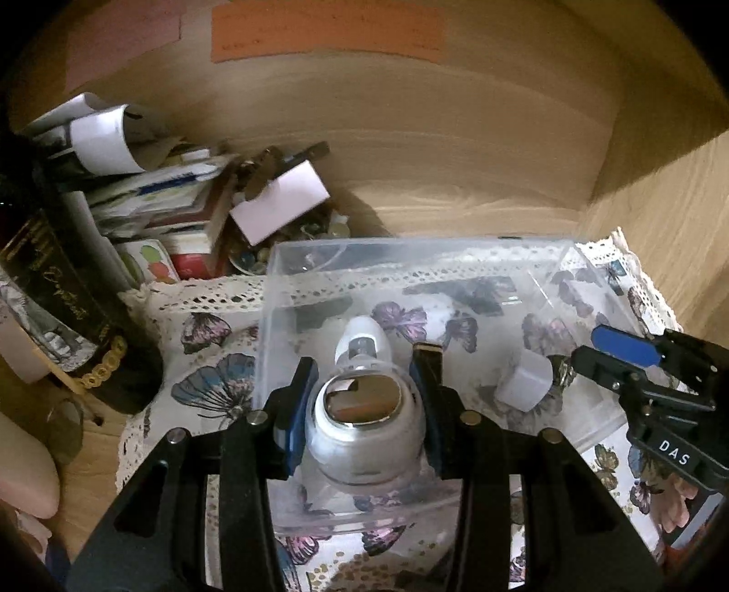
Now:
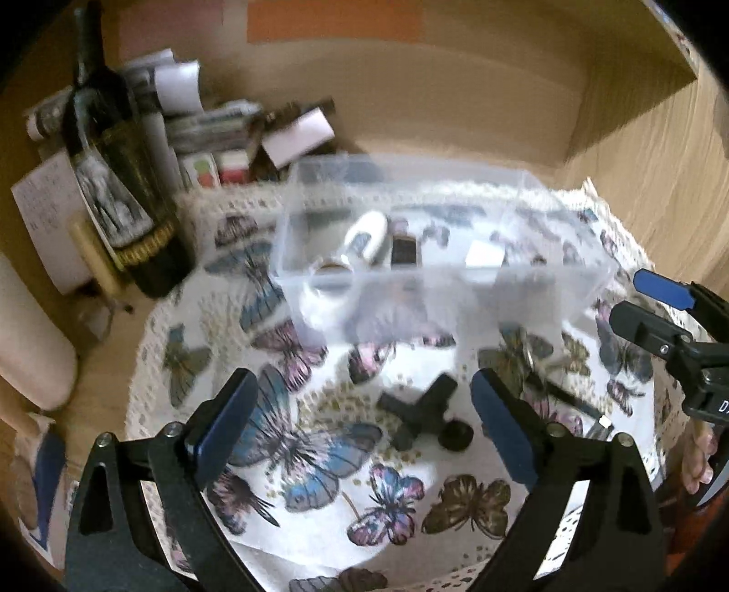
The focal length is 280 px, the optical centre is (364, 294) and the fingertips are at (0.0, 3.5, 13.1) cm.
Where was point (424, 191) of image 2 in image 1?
[444, 263]
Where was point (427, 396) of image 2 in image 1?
[450, 558]
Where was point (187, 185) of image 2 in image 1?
[137, 276]
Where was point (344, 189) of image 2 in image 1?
[342, 274]
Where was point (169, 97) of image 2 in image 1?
[93, 159]
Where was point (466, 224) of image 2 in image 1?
[494, 308]
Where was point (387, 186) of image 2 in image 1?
[397, 265]
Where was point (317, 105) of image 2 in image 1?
[304, 157]
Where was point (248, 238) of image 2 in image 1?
[221, 348]
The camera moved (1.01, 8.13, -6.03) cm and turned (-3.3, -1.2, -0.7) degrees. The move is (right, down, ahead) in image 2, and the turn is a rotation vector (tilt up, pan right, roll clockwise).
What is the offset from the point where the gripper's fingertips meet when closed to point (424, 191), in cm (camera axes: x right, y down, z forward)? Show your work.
In image 1: (444, 263)
Lens distortion: too large to triangulate
Depth by eye ~ 31.4 cm
Right of the camera ~ 7.2 cm
Down from the camera ~ -12.3 cm
Offset = (right, down, depth) - fingertips = (7.2, -12.3, 31.4) - (0.0, 3.5, 13.1) = (7.2, -15.8, 18.3) cm
Is that point where the fingertips would close? no
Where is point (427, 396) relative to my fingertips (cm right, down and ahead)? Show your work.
In image 1: (450, 558)
Lens distortion: too large to triangulate
Depth by eye ~ 16.9 cm
Right of the camera ~ 4.0 cm
Down from the camera ~ 6.6 cm
Offset = (right, down, depth) - fingertips = (4.0, 6.6, 16.9) - (0.0, 3.5, 13.1) = (4.0, 3.1, 3.8) cm
Is that point where the fingertips would close? no
